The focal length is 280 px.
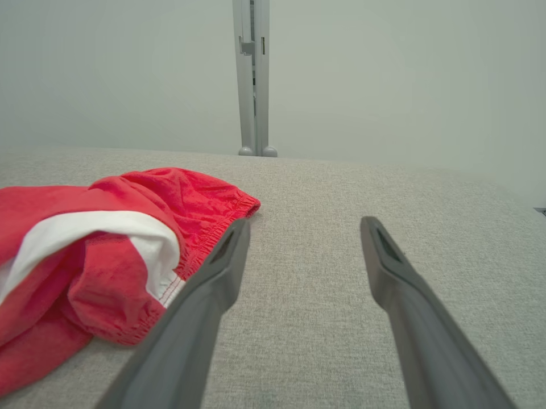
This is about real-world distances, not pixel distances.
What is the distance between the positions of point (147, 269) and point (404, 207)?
273 millimetres

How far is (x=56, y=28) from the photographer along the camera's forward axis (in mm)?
628

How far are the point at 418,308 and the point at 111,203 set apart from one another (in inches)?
6.87

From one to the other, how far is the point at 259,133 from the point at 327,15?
1.021ft

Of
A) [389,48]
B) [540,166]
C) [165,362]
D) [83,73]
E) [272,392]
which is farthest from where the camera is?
[540,166]

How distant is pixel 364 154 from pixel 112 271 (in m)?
0.73

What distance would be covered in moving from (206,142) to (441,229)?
63.0 centimetres

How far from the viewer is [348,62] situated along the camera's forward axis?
2.090 feet

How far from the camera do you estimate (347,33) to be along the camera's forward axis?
0.61 meters

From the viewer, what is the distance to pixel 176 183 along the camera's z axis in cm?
27.3

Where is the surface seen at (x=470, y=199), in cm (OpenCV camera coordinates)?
(25.7, -0.6, 34.2)

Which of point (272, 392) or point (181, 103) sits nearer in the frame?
point (272, 392)

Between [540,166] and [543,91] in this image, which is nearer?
[543,91]

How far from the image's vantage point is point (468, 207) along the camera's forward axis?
0.32 metres

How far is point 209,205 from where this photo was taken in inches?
10.55

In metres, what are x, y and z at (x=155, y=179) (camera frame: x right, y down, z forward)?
(-0.107, -0.023, 0.263)

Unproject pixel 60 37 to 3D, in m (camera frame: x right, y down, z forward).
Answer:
(-0.477, -0.377, 0.637)

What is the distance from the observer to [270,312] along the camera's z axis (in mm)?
199

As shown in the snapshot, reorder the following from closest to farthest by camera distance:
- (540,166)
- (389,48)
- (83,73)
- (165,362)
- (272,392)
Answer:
(165,362), (272,392), (389,48), (83,73), (540,166)

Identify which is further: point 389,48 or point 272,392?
point 389,48

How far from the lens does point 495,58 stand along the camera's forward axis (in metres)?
0.61

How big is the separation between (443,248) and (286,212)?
0.525 feet

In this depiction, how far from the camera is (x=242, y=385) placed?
16.3cm
